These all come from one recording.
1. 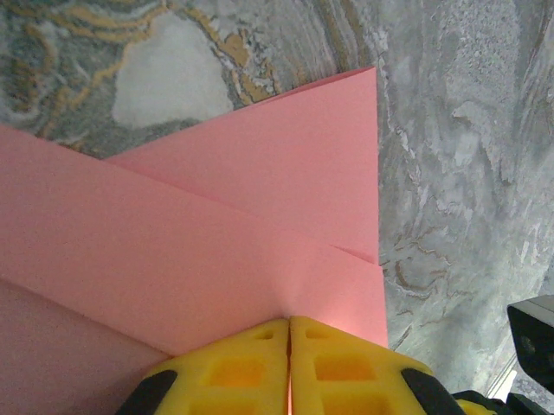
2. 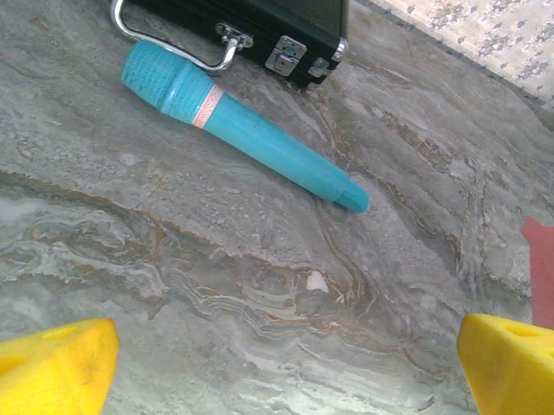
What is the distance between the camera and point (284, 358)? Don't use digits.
twenty-five centimetres
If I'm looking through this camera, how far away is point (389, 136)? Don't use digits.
forty-one centimetres
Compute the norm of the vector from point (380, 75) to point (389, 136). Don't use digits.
ten centimetres
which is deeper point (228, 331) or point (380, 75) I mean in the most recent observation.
point (380, 75)
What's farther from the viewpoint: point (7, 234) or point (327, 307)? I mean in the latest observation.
point (327, 307)
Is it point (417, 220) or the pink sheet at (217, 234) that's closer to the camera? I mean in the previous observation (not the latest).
the pink sheet at (217, 234)
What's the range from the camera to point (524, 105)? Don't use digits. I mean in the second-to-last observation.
nineteen centimetres
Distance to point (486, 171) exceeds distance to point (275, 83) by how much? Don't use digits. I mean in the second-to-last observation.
eleven centimetres
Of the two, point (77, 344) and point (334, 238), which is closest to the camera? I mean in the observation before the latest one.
point (77, 344)
